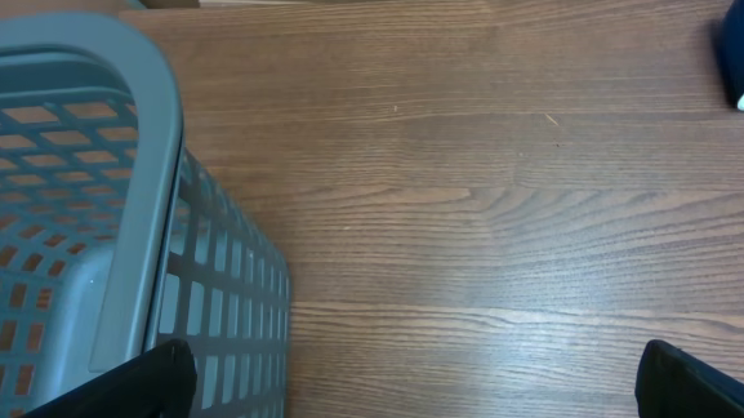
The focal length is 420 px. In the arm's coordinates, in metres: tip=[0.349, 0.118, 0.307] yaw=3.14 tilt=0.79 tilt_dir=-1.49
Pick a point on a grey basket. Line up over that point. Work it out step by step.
Grey basket: pixel (139, 265)
Where the gripper would land: (435, 361)
Gap right in the image ≈ -0.099 m
Gap up in the image ≈ 0.031 m
Image right, in the arm's axes = (cos(yaw), sin(yaw)) = (cos(3.14), sin(3.14)) = (-1.000, 0.002)
Image up, in the arm's axes = (-sin(yaw), cos(yaw)) = (-0.002, -1.000)
Move = gap right × image right + gap up × image up = -0.099 × (-1.000, 0.002) + 0.031 × (-0.002, -1.000) = (0.099, -0.031) m
Goal = tip + move = (0.349, 0.118) + (0.099, -0.031) = (0.448, 0.087) m
Distance to move = √(0.099² + (-0.031)²) = 0.104 m
Lined up to begin with (within 0.02 m)? 0.104 ≥ 0.02, so no
